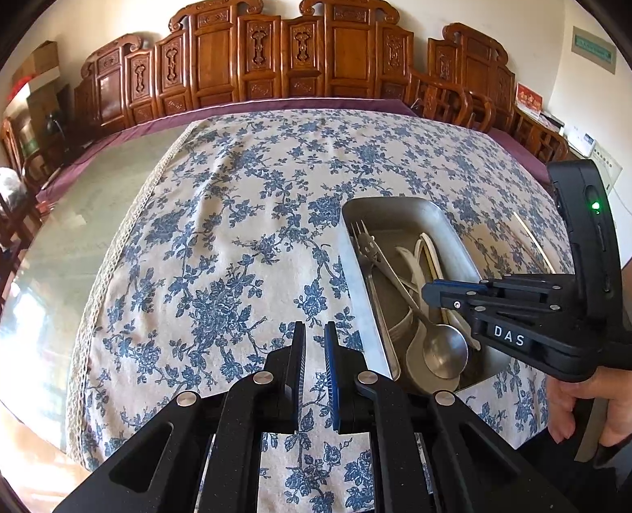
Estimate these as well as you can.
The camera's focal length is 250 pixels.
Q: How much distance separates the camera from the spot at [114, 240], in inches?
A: 11.5 in
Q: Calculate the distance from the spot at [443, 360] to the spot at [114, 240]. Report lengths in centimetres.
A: 45.0 cm
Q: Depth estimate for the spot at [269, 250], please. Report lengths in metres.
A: 0.288 m
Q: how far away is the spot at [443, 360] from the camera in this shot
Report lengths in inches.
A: 7.1 in
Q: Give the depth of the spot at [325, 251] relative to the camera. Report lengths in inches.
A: 11.3 in
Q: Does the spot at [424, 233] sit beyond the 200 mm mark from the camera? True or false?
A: True
